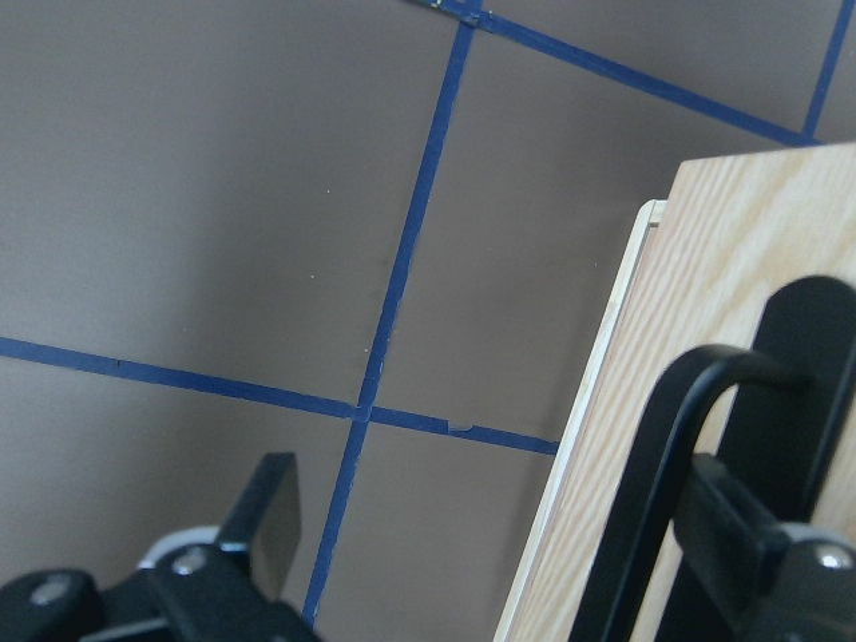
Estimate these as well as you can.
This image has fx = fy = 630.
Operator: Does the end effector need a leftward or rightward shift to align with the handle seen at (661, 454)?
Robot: Right
